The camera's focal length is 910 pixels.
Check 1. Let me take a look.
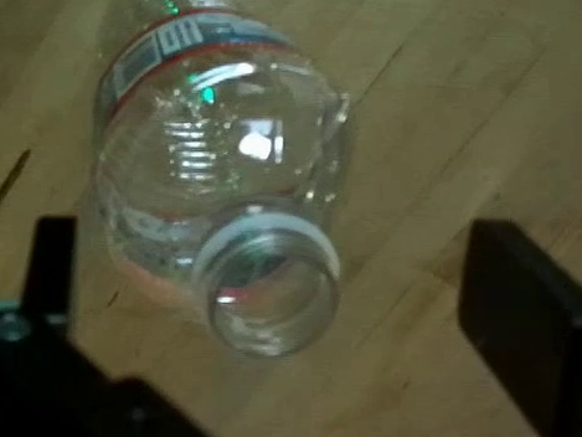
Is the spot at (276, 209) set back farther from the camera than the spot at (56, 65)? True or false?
False
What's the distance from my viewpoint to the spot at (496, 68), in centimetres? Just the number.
36.9
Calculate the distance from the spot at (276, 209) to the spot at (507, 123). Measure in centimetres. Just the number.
21.7
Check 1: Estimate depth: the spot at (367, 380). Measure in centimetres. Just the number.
42.4
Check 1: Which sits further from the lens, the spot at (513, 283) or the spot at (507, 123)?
spot at (507, 123)
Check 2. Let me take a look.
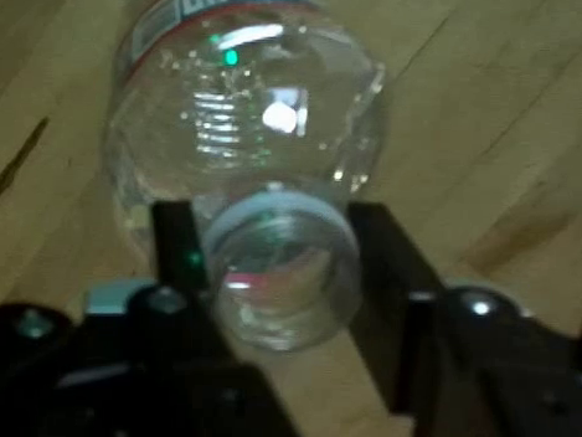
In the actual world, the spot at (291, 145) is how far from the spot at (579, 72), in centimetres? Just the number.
20.9
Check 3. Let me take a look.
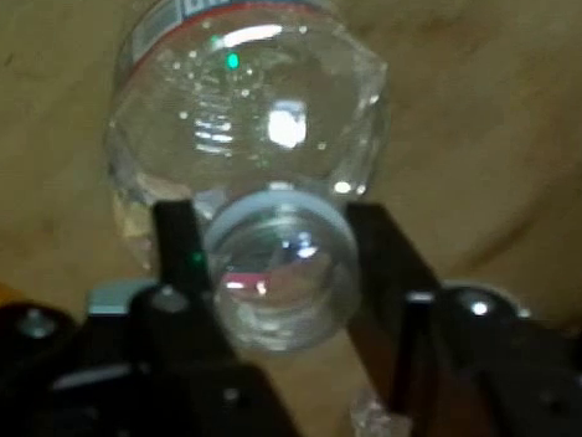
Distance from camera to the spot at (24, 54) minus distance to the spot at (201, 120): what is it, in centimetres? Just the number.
23.9
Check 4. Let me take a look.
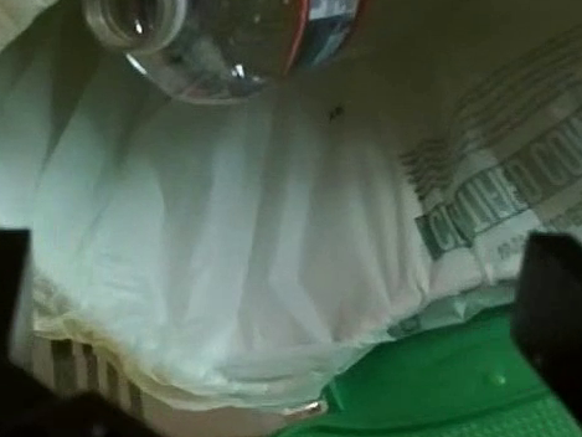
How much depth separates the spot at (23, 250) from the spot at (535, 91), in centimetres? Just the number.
19.0
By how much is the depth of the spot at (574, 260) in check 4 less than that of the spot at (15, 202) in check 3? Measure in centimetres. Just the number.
31.2
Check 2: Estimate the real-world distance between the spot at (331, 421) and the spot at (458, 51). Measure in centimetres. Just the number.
16.9
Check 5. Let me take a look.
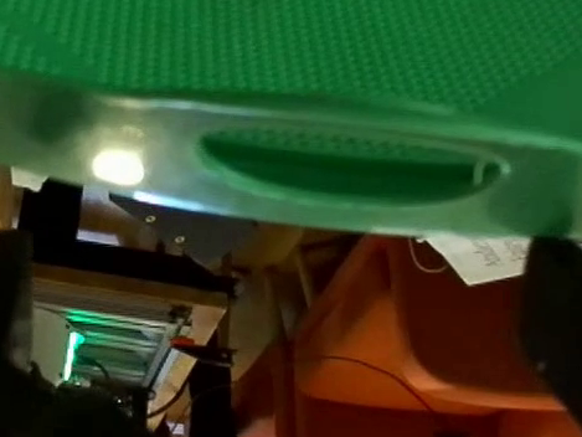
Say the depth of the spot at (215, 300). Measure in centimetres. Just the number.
144.4
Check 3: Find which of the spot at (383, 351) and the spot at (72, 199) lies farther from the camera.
spot at (72, 199)
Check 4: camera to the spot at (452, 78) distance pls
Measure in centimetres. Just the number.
35.2
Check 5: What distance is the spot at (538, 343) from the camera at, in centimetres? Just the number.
16.6
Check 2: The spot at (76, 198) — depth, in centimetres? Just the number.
35.0
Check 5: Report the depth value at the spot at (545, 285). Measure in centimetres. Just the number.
16.3
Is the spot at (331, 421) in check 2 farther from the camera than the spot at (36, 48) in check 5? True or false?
True
